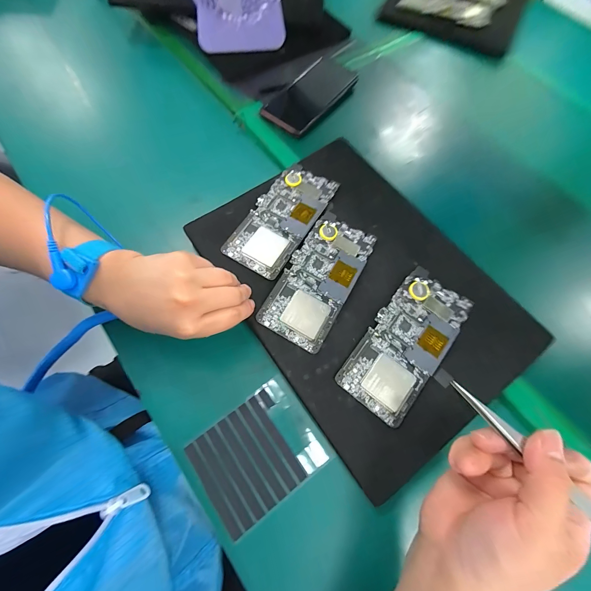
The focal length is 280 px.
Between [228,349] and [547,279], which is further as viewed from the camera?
[547,279]

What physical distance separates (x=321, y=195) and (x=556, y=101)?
0.522 meters

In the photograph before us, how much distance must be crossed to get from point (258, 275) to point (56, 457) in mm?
220

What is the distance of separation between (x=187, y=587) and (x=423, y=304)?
1.206 feet

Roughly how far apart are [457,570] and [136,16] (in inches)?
31.32

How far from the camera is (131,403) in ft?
1.274

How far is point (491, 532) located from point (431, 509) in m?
0.043

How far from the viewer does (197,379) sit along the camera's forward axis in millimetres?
304

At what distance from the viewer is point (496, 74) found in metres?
0.499

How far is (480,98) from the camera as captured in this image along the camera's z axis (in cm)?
52.6

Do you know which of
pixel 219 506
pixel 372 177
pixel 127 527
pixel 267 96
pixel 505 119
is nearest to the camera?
pixel 127 527

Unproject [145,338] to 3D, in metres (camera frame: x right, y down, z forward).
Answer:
(-0.168, 0.048, 0.317)

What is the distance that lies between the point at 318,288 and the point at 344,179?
158 mm

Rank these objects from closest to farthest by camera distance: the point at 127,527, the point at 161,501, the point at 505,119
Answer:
1. the point at 127,527
2. the point at 161,501
3. the point at 505,119

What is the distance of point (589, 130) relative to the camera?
0.523 m

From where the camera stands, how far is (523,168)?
0.599 metres

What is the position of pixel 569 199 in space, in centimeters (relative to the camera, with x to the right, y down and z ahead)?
(57.5, -20.2, 59.4)

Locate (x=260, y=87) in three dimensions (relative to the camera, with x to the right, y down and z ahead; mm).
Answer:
(-53, -319, 434)

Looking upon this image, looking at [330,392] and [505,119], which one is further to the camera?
[505,119]

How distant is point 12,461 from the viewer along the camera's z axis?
17.6 cm

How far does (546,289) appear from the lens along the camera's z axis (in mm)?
669

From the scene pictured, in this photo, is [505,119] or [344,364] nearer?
[344,364]

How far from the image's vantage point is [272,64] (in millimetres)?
463
